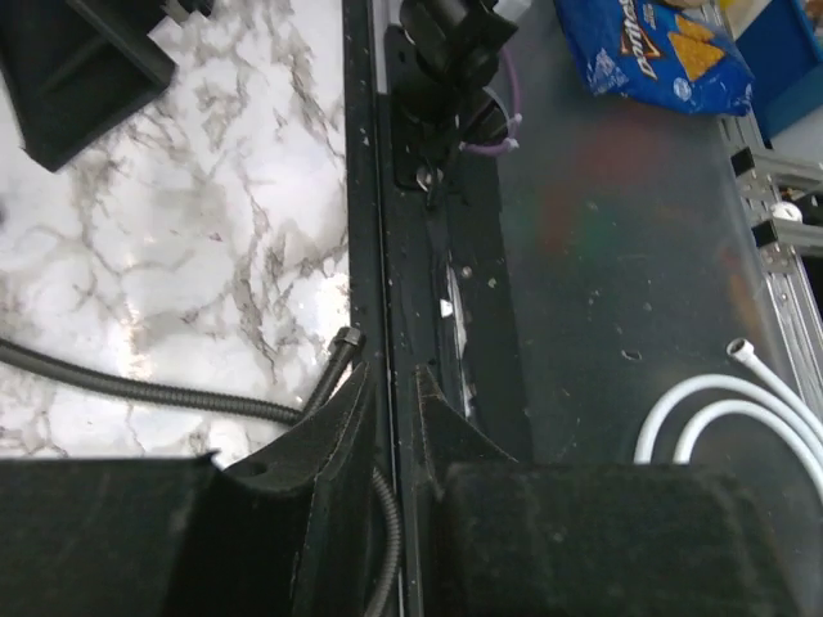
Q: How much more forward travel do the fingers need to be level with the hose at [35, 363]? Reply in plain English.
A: The hose at [35, 363]: 10.2 centimetres.
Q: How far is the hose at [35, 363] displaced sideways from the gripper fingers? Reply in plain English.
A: About 23.9 centimetres to the left, I think.
